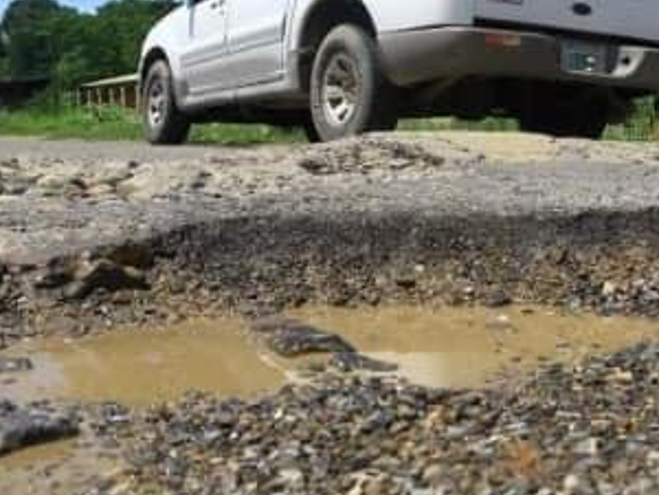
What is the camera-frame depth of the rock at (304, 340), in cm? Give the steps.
Edges: (259, 339), (354, 346)
Real size across the line of sight ≈ 27.7 cm
Apparent size = sqrt((354 - 259)^2 + (346 - 339)^2) = 95 px
Focal length ≈ 1100 px
Distance from the camera = focal length * real size / apparent size = 1100 * 27.7 / 95 = 320.7 cm
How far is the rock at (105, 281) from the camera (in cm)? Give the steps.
Edges: (63, 288), (145, 275)
Real size across the line of sight ≈ 27.9 cm
Apparent size = sqrt((145 - 63)^2 + (288 - 275)^2) = 83 px
Distance from the camera = focal length * real size / apparent size = 1100 * 27.9 / 83 = 369.8 cm
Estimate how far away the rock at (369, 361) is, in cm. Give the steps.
Edges: (332, 361), (398, 366)
Real size across the line of sight ≈ 18.1 cm
Apparent size = sqrt((398 - 332)^2 + (366 - 361)^2) = 66 px
Distance from the camera = focal length * real size / apparent size = 1100 * 18.1 / 66 = 301.7 cm
